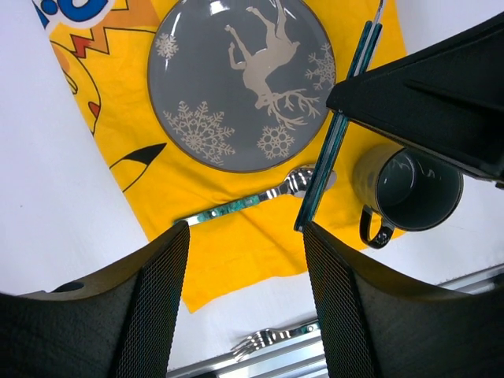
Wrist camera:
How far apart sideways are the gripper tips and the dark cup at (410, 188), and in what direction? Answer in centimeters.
Right: 20.3 cm.
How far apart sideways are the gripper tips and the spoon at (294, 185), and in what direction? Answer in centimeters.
Right: 5.6 cm.
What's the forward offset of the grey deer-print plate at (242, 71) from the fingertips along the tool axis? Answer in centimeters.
25.6 cm.
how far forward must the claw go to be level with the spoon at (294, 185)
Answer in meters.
0.166 m.
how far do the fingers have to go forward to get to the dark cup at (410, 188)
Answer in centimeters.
16.5 cm.
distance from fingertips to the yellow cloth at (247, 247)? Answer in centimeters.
25.7 cm.
